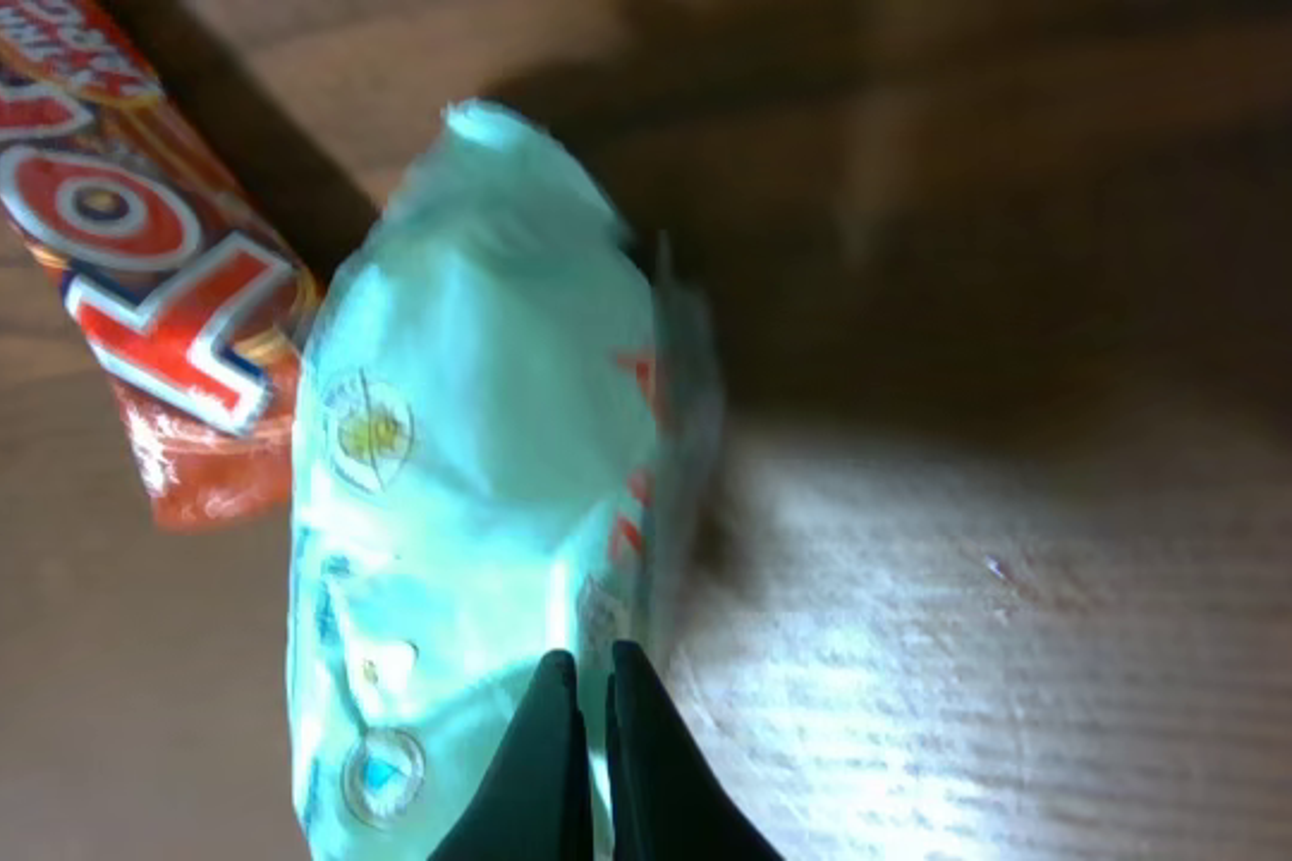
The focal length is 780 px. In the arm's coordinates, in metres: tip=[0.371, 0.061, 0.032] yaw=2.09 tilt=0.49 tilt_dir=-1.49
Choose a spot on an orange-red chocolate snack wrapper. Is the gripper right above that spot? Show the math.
Orange-red chocolate snack wrapper: at (187, 290)
Going straight down, the gripper lands at: (681, 581)
Error right in the image ≈ -0.074 m
Error up in the image ≈ 0.048 m
Image right, in the arm's axes = (cos(yaw), sin(yaw)) = (cos(2.09), sin(2.09)) = (-0.496, 0.868)
Image up, in the arm's axes = (-sin(yaw), cos(yaw)) = (-0.868, -0.496)
Move = error right · image right + error up · image up = -0.074 · (-0.496, 0.868) + 0.048 · (-0.868, -0.496) = (-0.005, -0.088) m
Goal = tip + move = (0.371, 0.061) + (-0.005, -0.088) = (0.366, -0.027) m
Length of the move = √((-0.005)² + (-0.088)²) = 0.088 m
Lined up (within 0.02 m)? 0.088 ≥ 0.02, so no
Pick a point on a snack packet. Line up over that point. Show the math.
Snack packet: at (501, 443)
Going straight down, the gripper lands at: (681, 581)
Error right in the image ≈ -0.012 m
Error up in the image ≈ 0.032 m
Image right, in the arm's axes = (cos(yaw), sin(yaw)) = (cos(2.09), sin(2.09)) = (-0.496, 0.868)
Image up, in the arm's axes = (-sin(yaw), cos(yaw)) = (-0.868, -0.496)
Move = error right · image right + error up · image up = -0.012 · (-0.496, 0.868) + 0.032 · (-0.868, -0.496) = (-0.022, -0.026) m
Goal = tip + move = (0.371, 0.061) + (-0.022, -0.026) = (0.349, 0.035) m
Length of the move = √((-0.022)² + (-0.026)²) = 0.034 m
Lined up before the move (within 0.02 m)? 0.034 ≥ 0.02, so no
